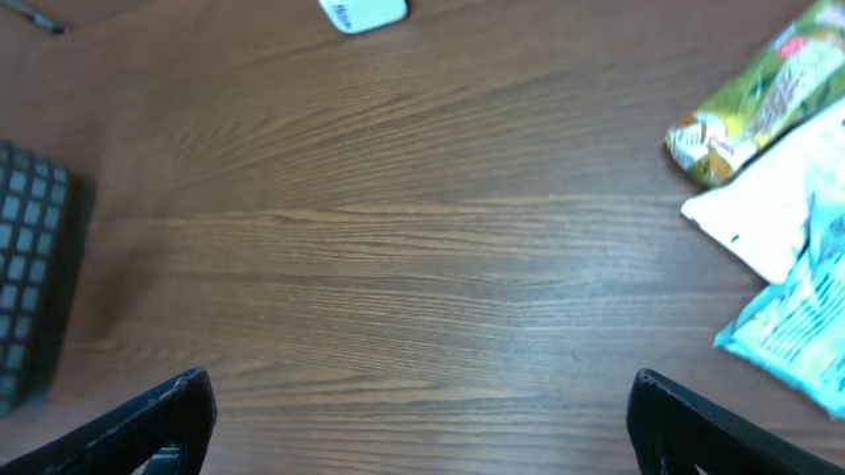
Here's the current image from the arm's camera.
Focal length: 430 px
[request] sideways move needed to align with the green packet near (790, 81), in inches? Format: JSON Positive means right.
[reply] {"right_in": 9.4}
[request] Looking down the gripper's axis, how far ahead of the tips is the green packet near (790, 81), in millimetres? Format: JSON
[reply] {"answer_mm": 220}
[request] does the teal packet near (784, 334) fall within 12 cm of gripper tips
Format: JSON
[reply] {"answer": false}
